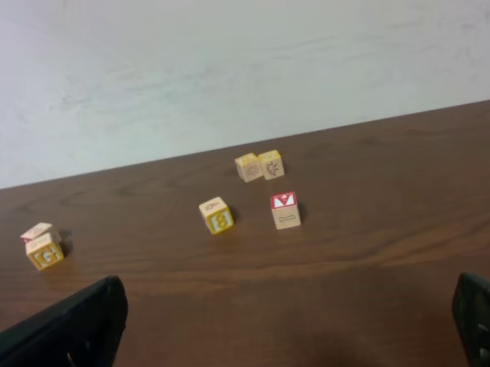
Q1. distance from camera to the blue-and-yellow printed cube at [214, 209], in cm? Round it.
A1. 40 cm

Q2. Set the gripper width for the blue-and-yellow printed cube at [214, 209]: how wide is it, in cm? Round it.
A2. 3 cm

